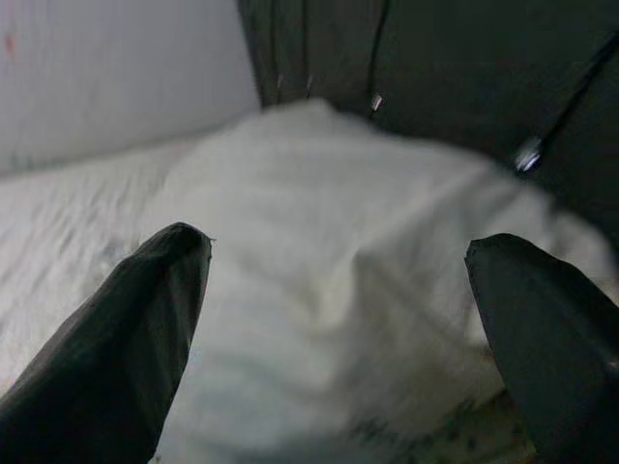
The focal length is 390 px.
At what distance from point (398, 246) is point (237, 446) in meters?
0.140

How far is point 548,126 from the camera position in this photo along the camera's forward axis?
0.847 feet

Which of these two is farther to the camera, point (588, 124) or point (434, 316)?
point (588, 124)

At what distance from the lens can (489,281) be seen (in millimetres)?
94

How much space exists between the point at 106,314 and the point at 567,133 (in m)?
0.277

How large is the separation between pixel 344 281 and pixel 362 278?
0.010m

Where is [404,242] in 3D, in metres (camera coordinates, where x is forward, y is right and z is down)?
(0.212, 0.051, 0.008)

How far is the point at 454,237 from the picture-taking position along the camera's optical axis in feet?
0.701

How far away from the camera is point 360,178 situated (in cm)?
28.3

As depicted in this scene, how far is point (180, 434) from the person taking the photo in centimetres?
22.1

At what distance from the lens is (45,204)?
1.033 metres

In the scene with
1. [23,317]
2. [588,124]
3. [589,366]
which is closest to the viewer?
[589,366]

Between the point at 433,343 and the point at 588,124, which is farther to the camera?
the point at 588,124

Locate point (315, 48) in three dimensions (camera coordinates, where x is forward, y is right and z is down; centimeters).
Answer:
(69.2, 1.2, -31.5)

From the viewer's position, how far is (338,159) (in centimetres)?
32.0

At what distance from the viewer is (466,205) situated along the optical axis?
0.226 meters

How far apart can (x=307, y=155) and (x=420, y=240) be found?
16.2 cm
